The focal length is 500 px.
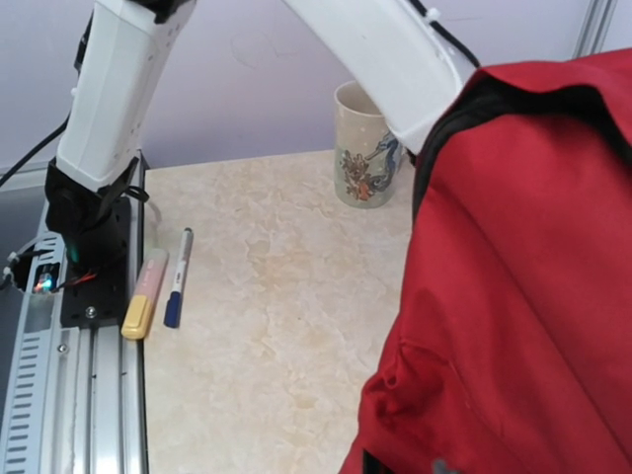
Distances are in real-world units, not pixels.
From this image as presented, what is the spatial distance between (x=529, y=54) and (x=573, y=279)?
0.726 m

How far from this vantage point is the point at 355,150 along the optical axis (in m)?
0.575

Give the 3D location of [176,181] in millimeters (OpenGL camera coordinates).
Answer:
(-182, 76, -666)

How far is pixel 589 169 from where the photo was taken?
0.162m

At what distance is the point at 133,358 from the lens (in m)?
0.461

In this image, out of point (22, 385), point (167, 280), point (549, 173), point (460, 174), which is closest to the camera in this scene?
point (549, 173)

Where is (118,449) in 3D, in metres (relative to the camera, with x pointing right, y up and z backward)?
(-0.164, -0.181, -0.394)

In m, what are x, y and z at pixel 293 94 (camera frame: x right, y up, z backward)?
(-0.025, 0.209, -0.720)

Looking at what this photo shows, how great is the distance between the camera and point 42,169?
67.8cm

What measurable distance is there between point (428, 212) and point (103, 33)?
25.3 cm

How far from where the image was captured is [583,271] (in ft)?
0.532

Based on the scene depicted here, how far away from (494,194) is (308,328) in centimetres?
33.2

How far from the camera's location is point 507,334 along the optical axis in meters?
0.220

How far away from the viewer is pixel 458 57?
30.1 cm

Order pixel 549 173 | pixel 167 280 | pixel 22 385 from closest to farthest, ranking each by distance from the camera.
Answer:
pixel 549 173 → pixel 22 385 → pixel 167 280

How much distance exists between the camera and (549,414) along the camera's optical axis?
19.6 cm

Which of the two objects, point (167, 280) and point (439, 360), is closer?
point (439, 360)

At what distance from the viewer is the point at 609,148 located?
0.519 ft

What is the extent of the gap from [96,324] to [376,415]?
1.137 ft

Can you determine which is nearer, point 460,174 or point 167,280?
point 460,174

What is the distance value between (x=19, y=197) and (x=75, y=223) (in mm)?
248

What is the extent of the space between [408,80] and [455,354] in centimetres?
15.8

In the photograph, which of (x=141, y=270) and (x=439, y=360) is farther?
(x=141, y=270)
